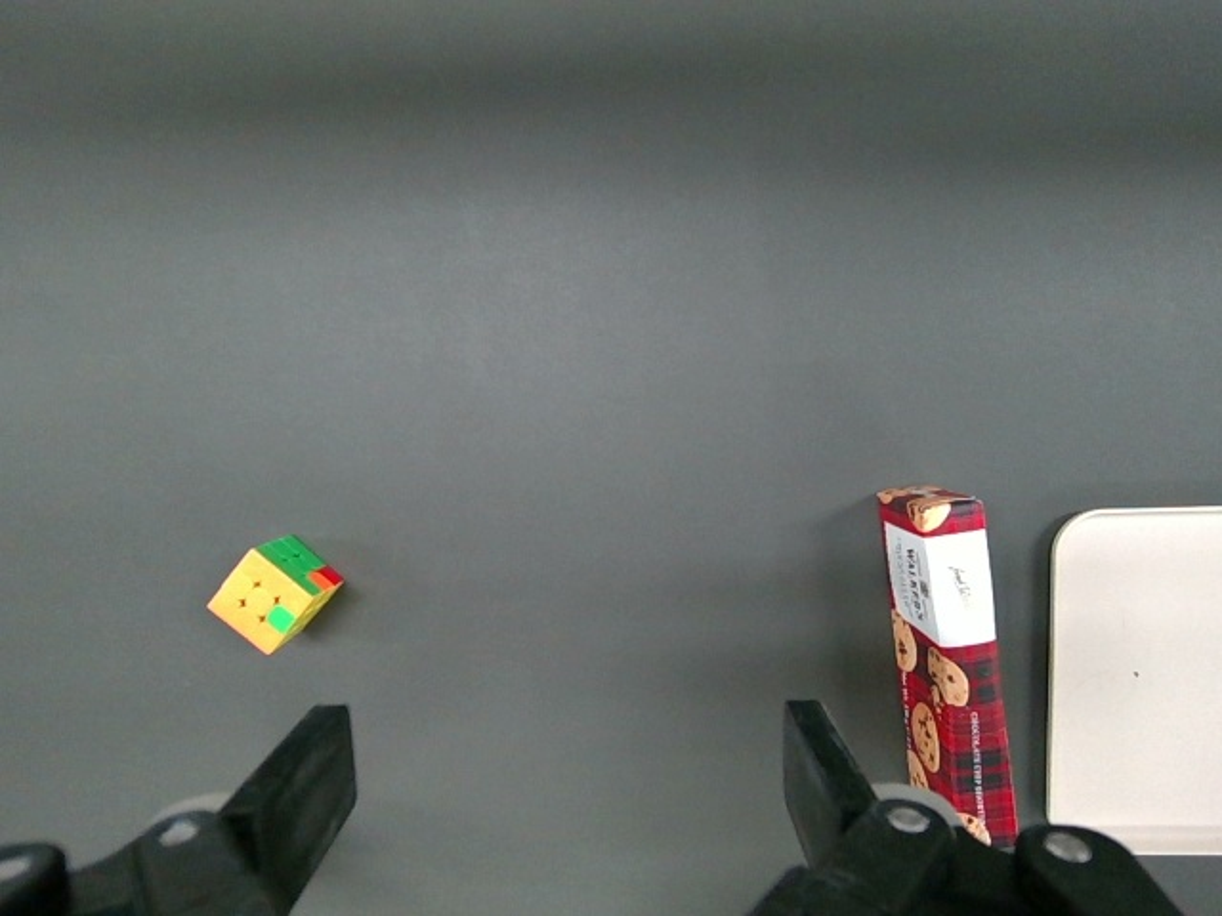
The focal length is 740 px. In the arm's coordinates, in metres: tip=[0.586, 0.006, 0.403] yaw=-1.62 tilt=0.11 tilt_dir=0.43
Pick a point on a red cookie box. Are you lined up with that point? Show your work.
Red cookie box: pixel (940, 651)
Where the gripper would land: (625, 502)
Offset right in the image ≈ 0.205 m
Offset up in the image ≈ -0.087 m
Image right, in the arm's axes = (cos(yaw), sin(yaw)) = (cos(-1.62), sin(-1.62)) = (-0.049, -0.999)
Image up, in the arm's axes = (-sin(yaw), cos(yaw)) = (0.999, -0.049)
Move = offset right · image right + offset up · image up = 0.205 · (-0.049, -0.999) + (-0.087) · (0.999, -0.049) = (-0.097, -0.201) m
Target = tip + move = (0.586, 0.006) + (-0.097, -0.201) = (0.489, -0.195) m
Distance to move = √((-0.097)² + (-0.201)²) = 0.223 m
Lined up (within 0.02 m)? 0.223 ≥ 0.02, so no
